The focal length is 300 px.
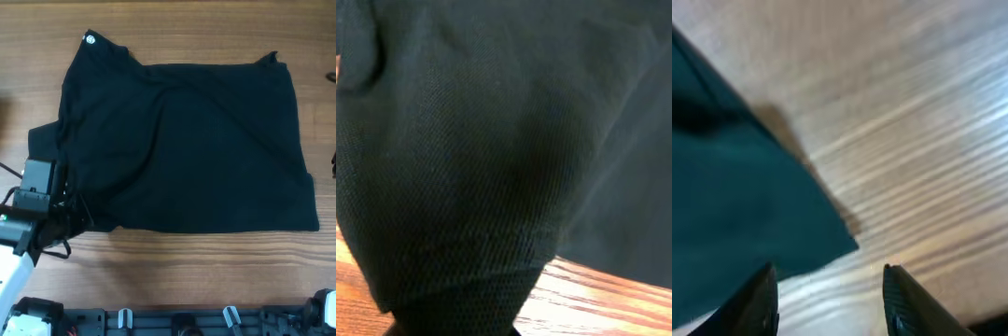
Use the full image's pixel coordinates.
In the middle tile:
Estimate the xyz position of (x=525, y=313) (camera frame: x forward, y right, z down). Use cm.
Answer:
(23.9, 1.6, 11.2)

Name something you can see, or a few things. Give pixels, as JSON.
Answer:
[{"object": "black fabric", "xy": [447, 232]}]

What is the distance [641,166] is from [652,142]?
2.0cm

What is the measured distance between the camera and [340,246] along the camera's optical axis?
0.170 metres

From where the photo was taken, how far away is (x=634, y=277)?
268 mm

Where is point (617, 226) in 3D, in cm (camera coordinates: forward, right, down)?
(24.9, 8.6, 4.5)

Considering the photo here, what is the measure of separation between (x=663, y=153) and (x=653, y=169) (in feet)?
0.048

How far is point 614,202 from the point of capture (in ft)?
0.803

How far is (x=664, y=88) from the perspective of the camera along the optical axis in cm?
23.8

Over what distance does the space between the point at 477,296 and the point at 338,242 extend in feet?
0.451

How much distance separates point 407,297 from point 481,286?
19 mm

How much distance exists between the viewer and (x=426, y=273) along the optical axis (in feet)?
0.245

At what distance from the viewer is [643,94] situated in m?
0.230

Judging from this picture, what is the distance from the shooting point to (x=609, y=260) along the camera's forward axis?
254mm

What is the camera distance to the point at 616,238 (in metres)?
0.251
